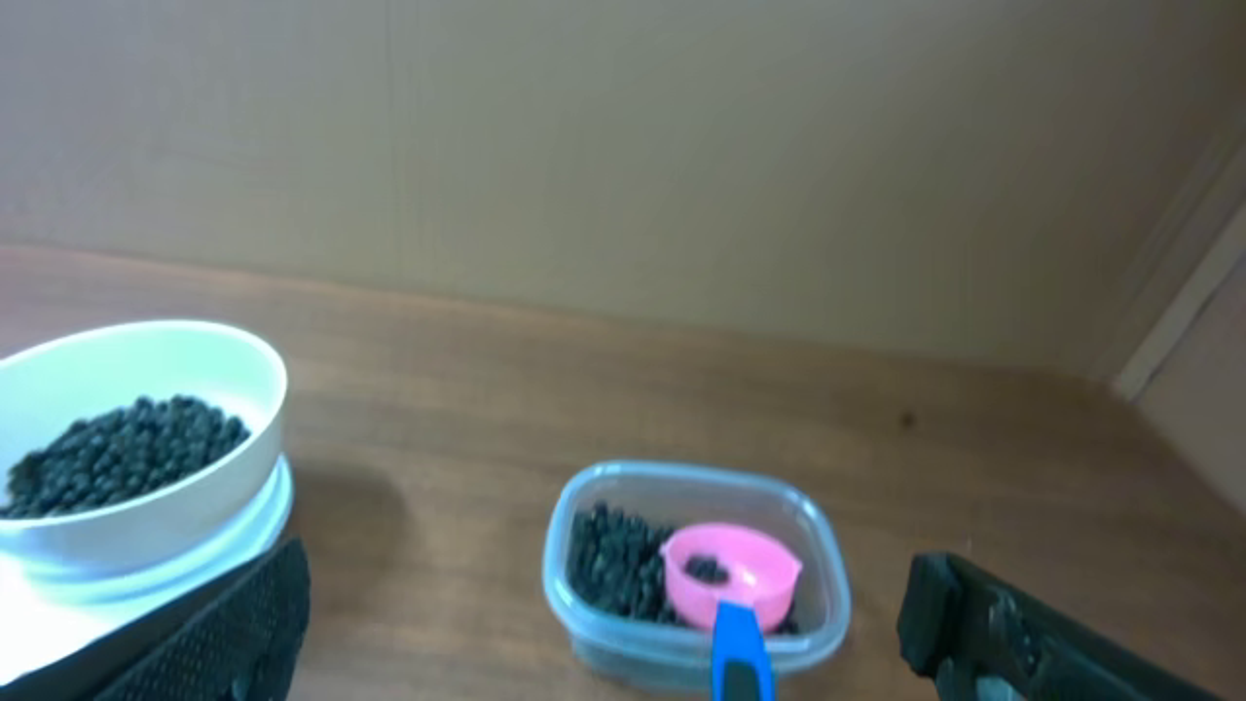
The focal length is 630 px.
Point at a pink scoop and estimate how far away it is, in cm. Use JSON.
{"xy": [754, 557], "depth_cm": 37.9}
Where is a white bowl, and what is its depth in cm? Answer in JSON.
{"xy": [80, 376], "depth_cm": 38.6}
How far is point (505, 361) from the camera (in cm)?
58.7
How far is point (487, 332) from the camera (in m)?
0.625
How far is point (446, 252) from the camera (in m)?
0.648
